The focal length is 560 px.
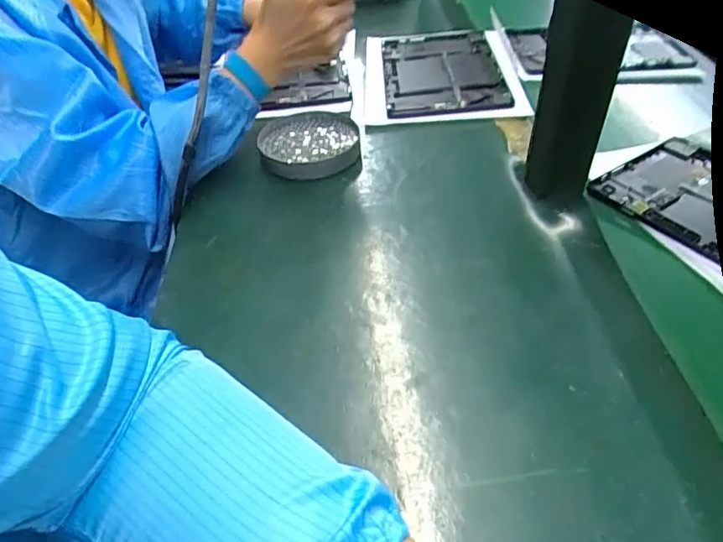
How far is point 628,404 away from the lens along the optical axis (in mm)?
378

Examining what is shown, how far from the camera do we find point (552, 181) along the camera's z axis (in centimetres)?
52.5

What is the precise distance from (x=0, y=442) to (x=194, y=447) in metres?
0.084

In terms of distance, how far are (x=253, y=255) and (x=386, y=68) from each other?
396mm

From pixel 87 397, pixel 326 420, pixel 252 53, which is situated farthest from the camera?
pixel 252 53

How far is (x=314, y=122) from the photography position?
0.665 m

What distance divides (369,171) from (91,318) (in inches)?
14.79

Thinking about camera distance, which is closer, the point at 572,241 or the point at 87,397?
the point at 87,397

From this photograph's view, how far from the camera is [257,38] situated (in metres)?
0.603

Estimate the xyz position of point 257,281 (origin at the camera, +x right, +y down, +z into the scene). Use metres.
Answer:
(-0.092, 0.009, 0.501)

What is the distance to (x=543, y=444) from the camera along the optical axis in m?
0.361

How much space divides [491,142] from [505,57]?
202 mm

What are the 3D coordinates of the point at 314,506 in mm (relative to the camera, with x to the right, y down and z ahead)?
(-23, 112, 268)

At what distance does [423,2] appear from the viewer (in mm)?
976

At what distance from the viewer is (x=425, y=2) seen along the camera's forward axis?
38.30 inches

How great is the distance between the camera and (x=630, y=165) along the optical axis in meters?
0.600

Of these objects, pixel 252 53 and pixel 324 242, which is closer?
pixel 324 242

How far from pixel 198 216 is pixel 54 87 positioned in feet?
0.581

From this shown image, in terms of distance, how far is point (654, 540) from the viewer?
1.024 feet

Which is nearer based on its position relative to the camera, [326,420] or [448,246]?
[326,420]

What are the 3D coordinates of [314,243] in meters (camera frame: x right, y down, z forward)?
(-0.045, -0.026, 0.533)

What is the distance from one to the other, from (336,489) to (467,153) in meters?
0.434

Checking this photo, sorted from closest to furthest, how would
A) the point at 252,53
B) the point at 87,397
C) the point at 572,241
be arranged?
the point at 87,397, the point at 572,241, the point at 252,53
